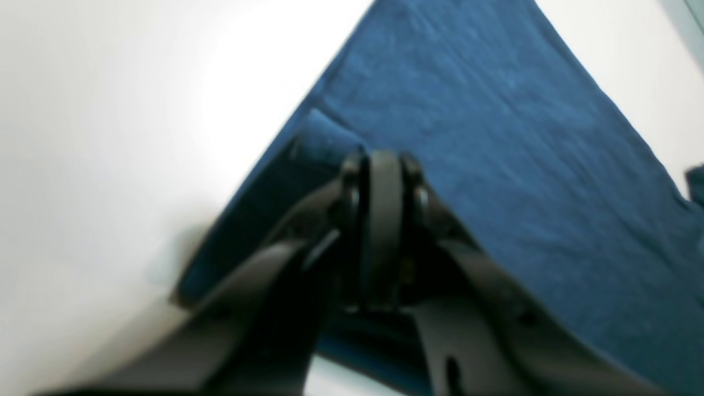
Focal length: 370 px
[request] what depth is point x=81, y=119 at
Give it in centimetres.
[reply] around 18.0 cm
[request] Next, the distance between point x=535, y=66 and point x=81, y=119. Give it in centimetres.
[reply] around 32.8 cm
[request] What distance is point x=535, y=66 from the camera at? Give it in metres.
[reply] around 0.317 m
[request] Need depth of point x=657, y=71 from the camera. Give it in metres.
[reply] around 0.426 m
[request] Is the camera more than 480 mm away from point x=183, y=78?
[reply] no
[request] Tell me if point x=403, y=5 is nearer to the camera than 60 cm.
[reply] yes
